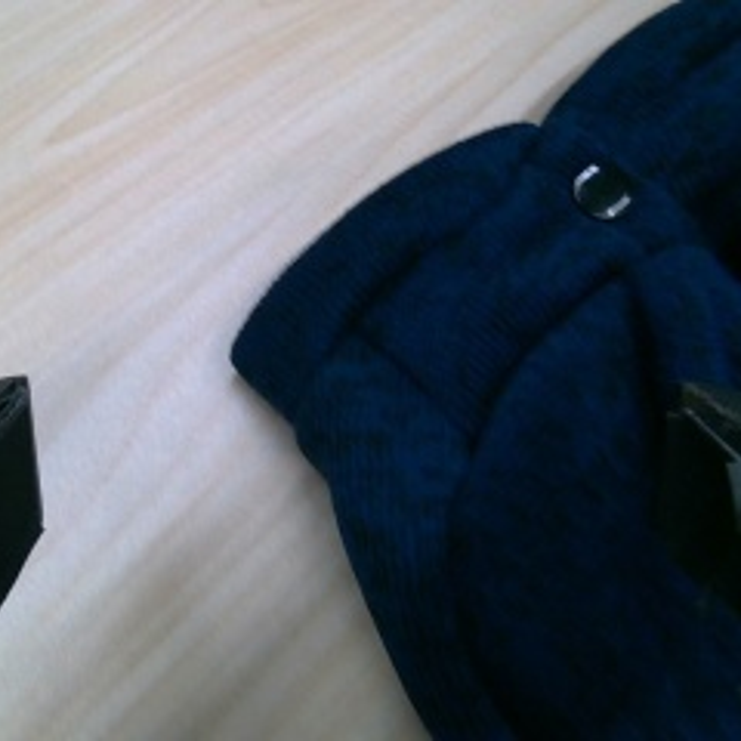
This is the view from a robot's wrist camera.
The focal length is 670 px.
Of the two upright gridlines in a rule-of-thirds overlay, which one, left or right, is more distant from the fabric at column 557, row 464?
left
If the button at column 603, row 189 were slid sideways to the nearer side edge of the photo, which edge would it reach, right or left?
right
